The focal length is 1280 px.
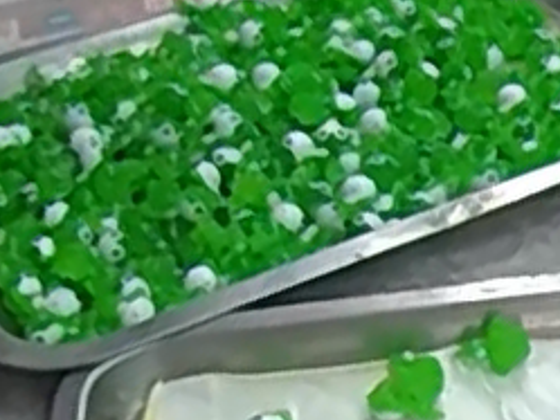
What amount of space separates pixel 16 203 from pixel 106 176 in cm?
4.1

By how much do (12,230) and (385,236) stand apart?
0.164 metres

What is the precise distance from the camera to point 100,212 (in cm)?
55.2

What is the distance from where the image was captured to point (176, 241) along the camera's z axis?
0.535 meters

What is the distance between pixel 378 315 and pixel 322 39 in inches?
8.03

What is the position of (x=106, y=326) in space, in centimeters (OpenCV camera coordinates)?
(-6.4, 4.3, 48.5)

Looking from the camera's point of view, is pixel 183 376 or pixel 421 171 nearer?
pixel 183 376

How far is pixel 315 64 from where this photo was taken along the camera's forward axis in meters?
0.610

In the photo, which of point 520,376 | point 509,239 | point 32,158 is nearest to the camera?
point 520,376

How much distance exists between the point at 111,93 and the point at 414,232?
17.2 cm

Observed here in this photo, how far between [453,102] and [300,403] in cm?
17.8

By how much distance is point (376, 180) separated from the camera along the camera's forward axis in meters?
0.533

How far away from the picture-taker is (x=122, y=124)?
0.589m

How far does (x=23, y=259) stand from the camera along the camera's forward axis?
0.537 meters

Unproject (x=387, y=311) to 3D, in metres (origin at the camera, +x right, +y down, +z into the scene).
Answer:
(0.040, 0.038, 0.474)

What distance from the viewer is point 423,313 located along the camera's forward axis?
472 millimetres

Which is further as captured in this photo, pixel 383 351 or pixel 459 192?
pixel 459 192

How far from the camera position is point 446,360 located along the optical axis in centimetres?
46.0

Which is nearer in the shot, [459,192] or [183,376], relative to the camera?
[183,376]

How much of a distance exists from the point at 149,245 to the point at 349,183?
8.6 centimetres

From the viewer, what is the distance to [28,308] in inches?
19.86

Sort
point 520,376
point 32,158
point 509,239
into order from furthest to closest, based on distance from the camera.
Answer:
1. point 32,158
2. point 509,239
3. point 520,376

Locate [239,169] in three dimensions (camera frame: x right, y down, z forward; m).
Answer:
(-0.017, -0.018, 0.557)
